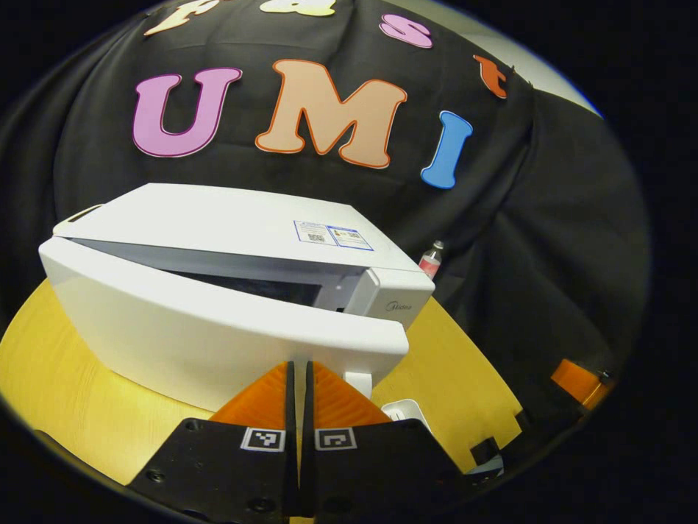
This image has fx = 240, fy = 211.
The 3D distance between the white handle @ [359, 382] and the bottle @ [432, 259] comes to 21 in.
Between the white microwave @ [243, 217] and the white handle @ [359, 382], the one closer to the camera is the white handle.
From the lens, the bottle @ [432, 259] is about 24 in away.
